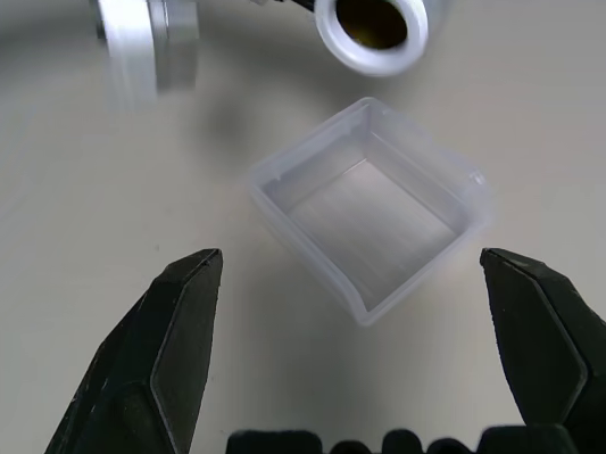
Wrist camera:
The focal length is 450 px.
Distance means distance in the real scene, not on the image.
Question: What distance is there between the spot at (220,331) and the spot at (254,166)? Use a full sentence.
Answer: The straight-line distance between the spot at (220,331) and the spot at (254,166) is 11.7 cm.

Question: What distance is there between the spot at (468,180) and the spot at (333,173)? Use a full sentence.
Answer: The straight-line distance between the spot at (468,180) and the spot at (333,173) is 8.6 cm.

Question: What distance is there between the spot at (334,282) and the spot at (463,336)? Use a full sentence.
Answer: The straight-line distance between the spot at (334,282) and the spot at (463,336) is 7.4 cm.

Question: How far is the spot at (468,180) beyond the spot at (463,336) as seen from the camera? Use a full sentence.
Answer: Taking the spot at (463,336) as the reference, the spot at (468,180) is farther away by 3.7 cm.

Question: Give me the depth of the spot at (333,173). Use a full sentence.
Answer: The spot at (333,173) lies at roughly 30.0 cm from the camera.

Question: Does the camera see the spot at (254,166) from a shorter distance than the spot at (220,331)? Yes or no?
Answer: no

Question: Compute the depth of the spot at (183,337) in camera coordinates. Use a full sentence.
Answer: The distance from the camera to the spot at (183,337) is 9.4 cm.

